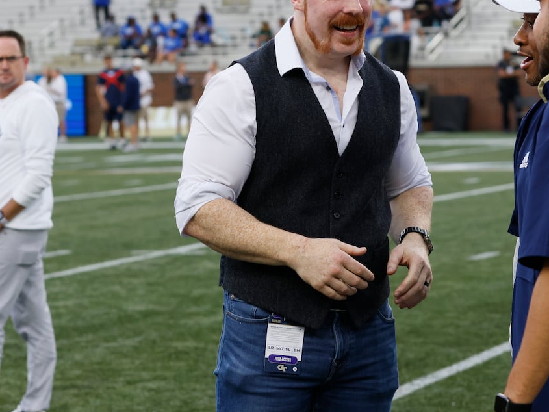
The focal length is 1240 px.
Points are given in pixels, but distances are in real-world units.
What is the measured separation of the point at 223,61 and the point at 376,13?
447cm

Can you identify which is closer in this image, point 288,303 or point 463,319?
point 288,303

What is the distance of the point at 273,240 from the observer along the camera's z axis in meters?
3.23

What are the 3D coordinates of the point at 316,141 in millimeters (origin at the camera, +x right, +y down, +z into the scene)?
(115, -174, 3373)

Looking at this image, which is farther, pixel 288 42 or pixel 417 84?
pixel 417 84

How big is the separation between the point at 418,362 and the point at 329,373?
450 cm

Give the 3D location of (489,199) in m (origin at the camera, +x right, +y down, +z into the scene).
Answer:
(2.81, -0.08, 16.21)

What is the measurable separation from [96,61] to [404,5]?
8.95 metres

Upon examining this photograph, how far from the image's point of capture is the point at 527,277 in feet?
9.95

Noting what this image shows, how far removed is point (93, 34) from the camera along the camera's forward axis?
38.5 m

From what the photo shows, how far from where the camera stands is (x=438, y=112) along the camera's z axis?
3157cm

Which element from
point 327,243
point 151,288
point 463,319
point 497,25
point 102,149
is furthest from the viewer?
point 497,25

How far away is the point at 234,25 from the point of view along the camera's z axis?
37198 millimetres

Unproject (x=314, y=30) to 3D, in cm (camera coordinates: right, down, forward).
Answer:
(11, -48, 341)

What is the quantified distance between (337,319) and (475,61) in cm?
2908

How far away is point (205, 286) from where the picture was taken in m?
10.7

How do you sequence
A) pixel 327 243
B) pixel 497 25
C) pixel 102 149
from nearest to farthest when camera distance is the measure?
pixel 327 243 → pixel 102 149 → pixel 497 25

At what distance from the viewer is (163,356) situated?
8.10 m

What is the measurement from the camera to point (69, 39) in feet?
126

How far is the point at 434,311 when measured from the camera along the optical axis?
9382 millimetres

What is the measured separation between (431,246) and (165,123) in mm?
29704

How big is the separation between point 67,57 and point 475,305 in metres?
28.1
